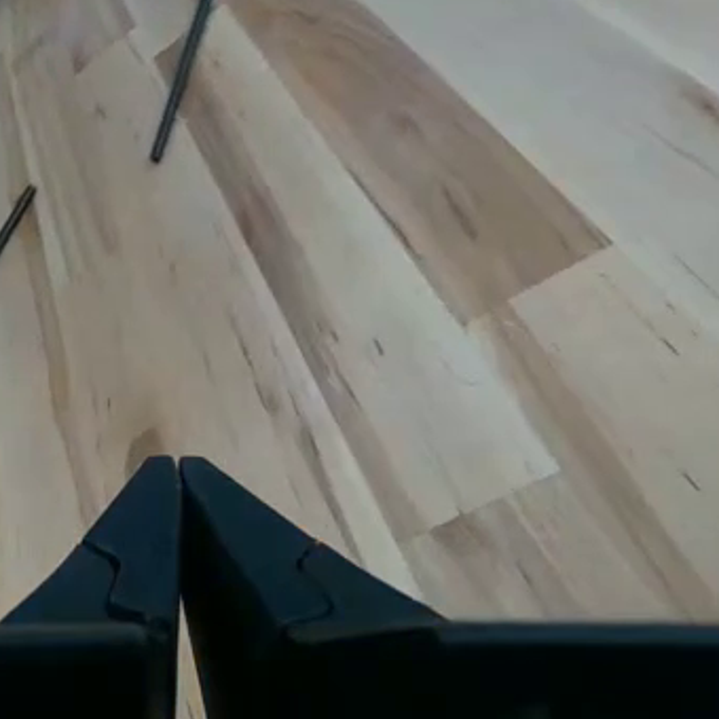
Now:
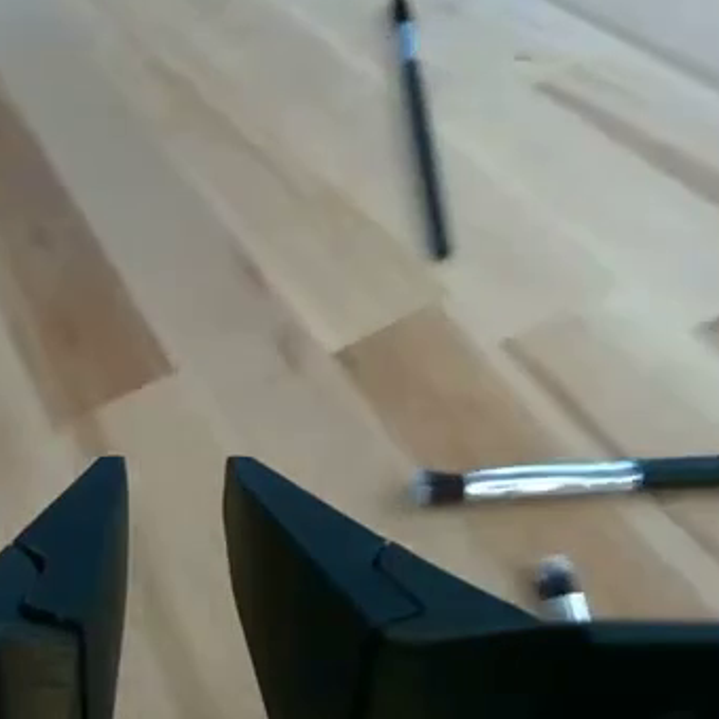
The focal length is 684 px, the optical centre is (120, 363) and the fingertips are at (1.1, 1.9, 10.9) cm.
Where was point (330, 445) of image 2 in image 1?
out of view
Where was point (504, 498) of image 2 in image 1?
out of view
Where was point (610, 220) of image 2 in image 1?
out of view
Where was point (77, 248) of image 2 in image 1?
[450, 125]
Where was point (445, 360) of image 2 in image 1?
out of view
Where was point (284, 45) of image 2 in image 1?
out of view
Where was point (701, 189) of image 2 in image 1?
out of view
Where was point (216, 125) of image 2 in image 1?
out of view
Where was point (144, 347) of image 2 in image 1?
[563, 221]
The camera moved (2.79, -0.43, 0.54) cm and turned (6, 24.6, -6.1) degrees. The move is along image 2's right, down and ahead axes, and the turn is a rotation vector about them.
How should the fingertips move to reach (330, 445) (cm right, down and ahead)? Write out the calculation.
In image 1: out of view, so can't triangulate
Depth by eye ≈ 19.5 cm
Right of the camera = (x - centre x) × depth / focal length = (330 - 120) × 19.5 / 684 = 6.0 cm
Down from the camera = (y - centre y) × depth / focal length = (445 - 363) × 19.5 / 684 = 2.3 cm
From the fingertips = (right, down, depth) - fingertips = (6.0, 2.3, 19.5) - (1.1, 1.9, 10.9) = (4.9, 0.4, 8.6) cm
Would closing now pinch that exact spot? no
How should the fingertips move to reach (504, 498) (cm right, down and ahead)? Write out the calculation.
In image 1: out of view, so can't triangulate
Depth by eye ≈ 17.6 cm
Right of the camera = (x - centre x) × depth / focal length = (504 - 120) × 17.6 / 684 = 9.9 cm
Down from the camera = (y - centre y) × depth / focal length = (498 - 363) × 17.6 / 684 = 3.5 cm
From the fingertips = (right, down, depth) - fingertips = (9.9, 3.5, 17.6) - (1.1, 1.9, 10.9) = (8.8, 1.6, 6.7) cm
Would closing now pinch that exact spot? no
